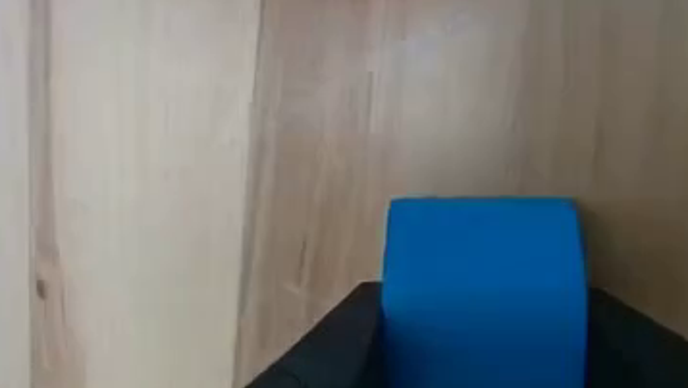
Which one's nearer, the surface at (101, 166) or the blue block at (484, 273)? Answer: The blue block at (484, 273).
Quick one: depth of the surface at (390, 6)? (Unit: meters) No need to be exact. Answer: ~0.11 m.
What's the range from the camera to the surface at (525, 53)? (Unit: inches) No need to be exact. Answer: ~4 in.
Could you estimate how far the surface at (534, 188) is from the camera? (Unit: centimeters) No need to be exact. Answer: ~10 cm.
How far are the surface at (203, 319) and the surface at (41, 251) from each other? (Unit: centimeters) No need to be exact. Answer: ~4 cm.
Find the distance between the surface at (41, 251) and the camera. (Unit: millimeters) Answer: ~133 mm.
